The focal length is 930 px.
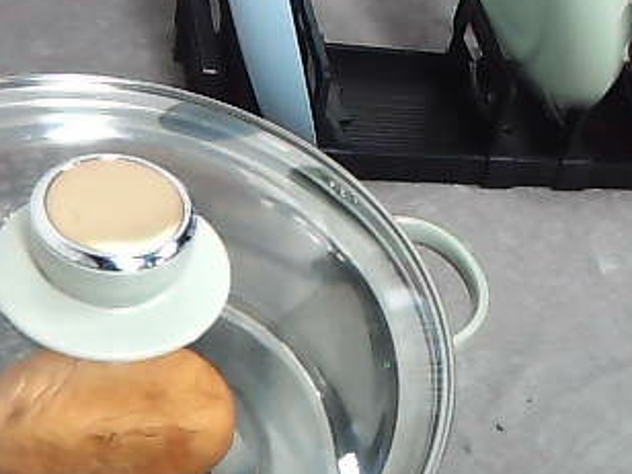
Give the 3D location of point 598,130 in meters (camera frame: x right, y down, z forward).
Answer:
(0.205, -0.078, 0.671)

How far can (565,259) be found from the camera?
589 millimetres

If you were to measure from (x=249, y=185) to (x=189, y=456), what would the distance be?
11.7 cm

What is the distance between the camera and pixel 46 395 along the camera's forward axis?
345 millimetres

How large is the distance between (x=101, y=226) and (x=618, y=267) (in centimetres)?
40.8

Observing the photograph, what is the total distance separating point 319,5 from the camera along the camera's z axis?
726mm

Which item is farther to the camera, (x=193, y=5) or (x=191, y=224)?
(x=193, y=5)

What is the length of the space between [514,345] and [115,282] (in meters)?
0.31

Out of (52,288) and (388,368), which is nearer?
(52,288)

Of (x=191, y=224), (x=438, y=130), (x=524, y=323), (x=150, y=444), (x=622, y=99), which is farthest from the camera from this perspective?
(x=622, y=99)

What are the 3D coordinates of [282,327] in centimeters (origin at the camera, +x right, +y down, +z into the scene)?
(-1.6, 4.2, 43.4)

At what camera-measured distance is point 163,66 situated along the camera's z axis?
25.16 inches

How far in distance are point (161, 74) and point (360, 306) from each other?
307mm

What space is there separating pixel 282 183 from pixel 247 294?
6.6 cm

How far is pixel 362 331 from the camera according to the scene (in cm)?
38.0

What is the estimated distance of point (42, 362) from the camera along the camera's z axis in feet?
1.17

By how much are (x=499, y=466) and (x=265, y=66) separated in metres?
0.24

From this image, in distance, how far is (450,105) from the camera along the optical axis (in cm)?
66.2

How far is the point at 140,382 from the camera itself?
1.145ft

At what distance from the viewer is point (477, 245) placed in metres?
0.58

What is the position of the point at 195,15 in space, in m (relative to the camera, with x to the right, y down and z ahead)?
(-0.066, -0.124, 0.555)

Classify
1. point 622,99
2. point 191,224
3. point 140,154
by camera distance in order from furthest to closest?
point 622,99
point 140,154
point 191,224

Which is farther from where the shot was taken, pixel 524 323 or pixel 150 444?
pixel 524 323
